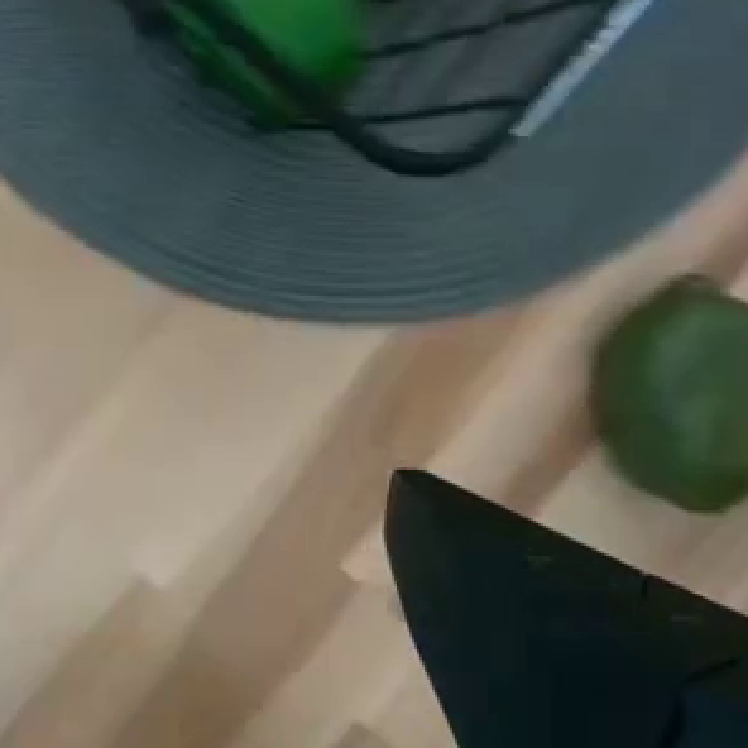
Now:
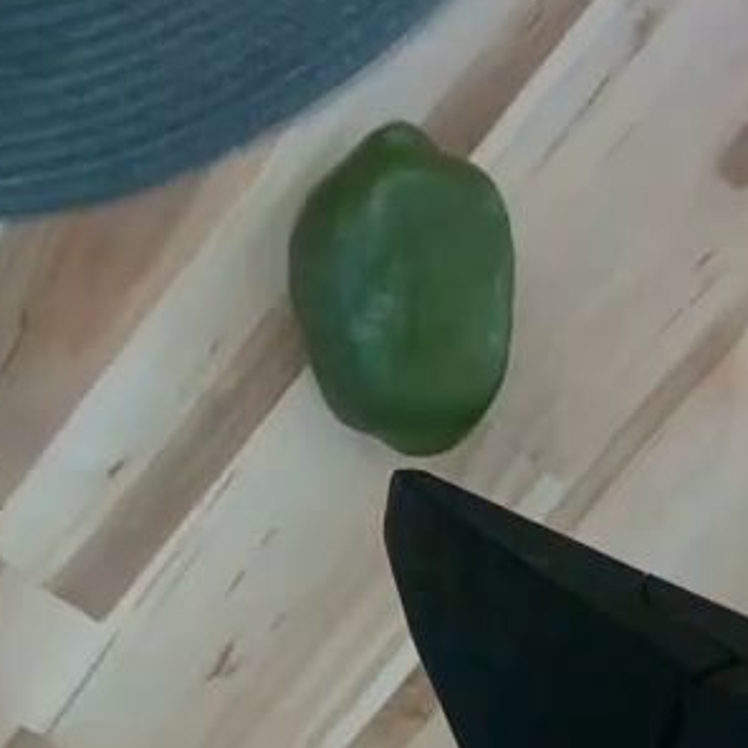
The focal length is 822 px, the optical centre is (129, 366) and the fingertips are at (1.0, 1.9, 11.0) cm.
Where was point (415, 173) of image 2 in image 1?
[715, 307]
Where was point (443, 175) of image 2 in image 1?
[736, 311]
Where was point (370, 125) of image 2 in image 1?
[659, 275]
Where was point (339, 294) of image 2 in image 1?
[660, 388]
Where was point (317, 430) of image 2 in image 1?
[599, 494]
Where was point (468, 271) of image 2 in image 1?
out of view
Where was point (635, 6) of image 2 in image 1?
out of view
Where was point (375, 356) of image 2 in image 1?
[689, 435]
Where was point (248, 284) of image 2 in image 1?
[556, 382]
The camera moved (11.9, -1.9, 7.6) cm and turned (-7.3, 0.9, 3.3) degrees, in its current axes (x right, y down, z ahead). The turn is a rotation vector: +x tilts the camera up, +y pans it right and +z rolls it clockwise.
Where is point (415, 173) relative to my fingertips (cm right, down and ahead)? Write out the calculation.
Match in image 1: (715, 307)
Lens distortion: small
With the camera's turn undone = (715, 307) rotated by (7.3, -0.9, -3.3) degrees = (700, 168)
Parallax in x = 700 - 415 = 285 px
Pixels from centre = 700 - 129 = 571 px
Depth = (focal length * move right - pixels from centre * move ahead) / parallax = (822 * 11.9 - 571 * 7.6) / 285 = (9781.8 - 4339.6) / 285 = 5442.2 / 285 = 19.1 cm
Right of the camera = (x - centre x) * depth / focal length = (415 - 129) * 19.1 / 822 = 6.6 cm
Down from the camera = (y - centre y) * depth / focal length = (173 - 366) * 19.1 / 822 = -4.5 cm
From the fingertips = (right, down, depth) - fingertips = (6.6, -4.5, 19.1) - (1.0, 1.9, 11.0) = (5.6, -6.4, 8.1) cm
If I closed now, would that point be between the fingertips? no
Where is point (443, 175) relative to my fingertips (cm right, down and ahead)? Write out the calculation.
Match in image 1: (736, 311)
Lens distortion: small
With the camera's turn undone = (736, 311) rotated by (7.3, -0.9, -3.3) degrees = (721, 171)
Parallax in x = 721 - 443 = 278 px
Pixels from centre = 721 - 129 = 592 px
Depth = (focal length * move right - pixels from centre * move ahead) / parallax = (822 * 11.9 - 592 * 7.6) / 278 = (9781.8 - 4499.2) / 278 = 5282.6 / 278 = 19.0 cm
Right of the camera = (x - centre x) * depth / focal length = (443 - 129) * 19.0 / 822 = 7.3 cm
Down from the camera = (y - centre y) * depth / focal length = (175 - 366) * 19.0 / 822 = -4.4 cm
From the fingertips = (right, down, depth) - fingertips = (7.3, -4.4, 19.0) - (1.0, 1.9, 11.0) = (6.3, -6.3, 8.0) cm
If I closed now, would that point be between the fingertips? no
